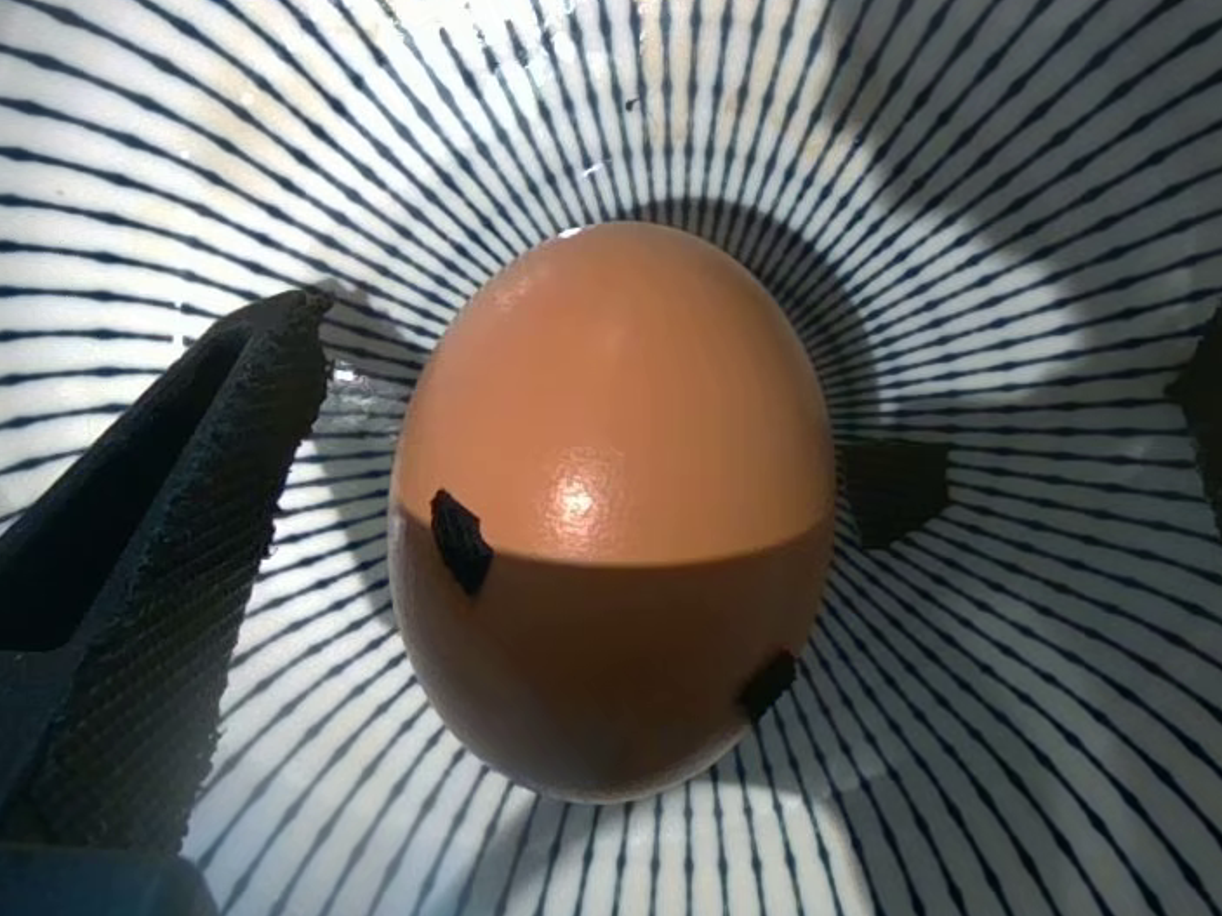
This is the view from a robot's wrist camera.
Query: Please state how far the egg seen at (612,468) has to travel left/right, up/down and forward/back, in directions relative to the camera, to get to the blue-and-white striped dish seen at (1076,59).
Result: Right 4.5 cm, up 3.9 cm and forward 2.2 cm.
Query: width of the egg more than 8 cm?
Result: No.
